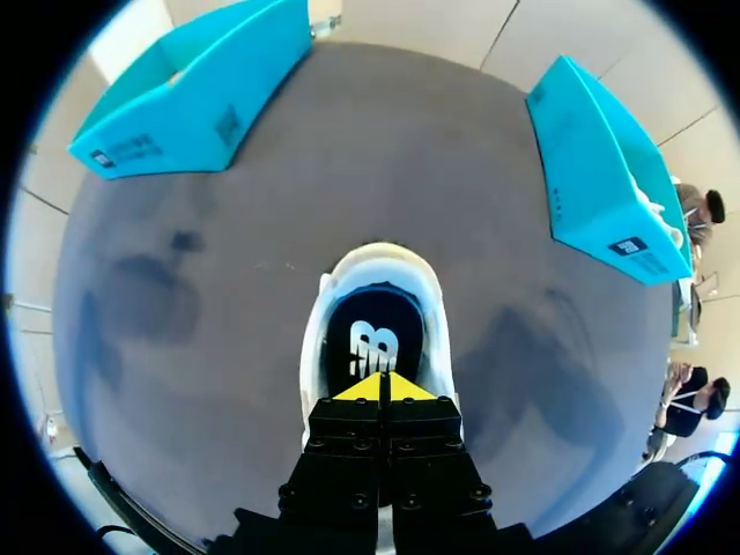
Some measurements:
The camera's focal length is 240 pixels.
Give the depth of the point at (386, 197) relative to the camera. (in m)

0.23 m.

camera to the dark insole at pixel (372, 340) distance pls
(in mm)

132 mm.

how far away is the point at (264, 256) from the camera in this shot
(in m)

0.21 m.

